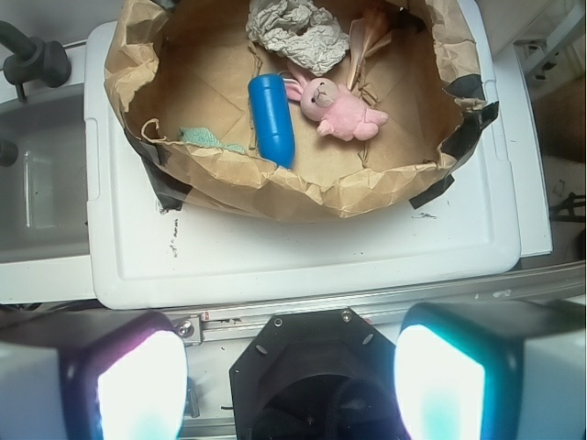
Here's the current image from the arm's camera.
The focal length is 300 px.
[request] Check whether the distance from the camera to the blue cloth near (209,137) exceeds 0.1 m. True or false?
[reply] True
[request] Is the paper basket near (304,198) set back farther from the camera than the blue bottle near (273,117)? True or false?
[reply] False
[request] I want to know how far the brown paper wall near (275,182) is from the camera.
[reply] About 0.169 m
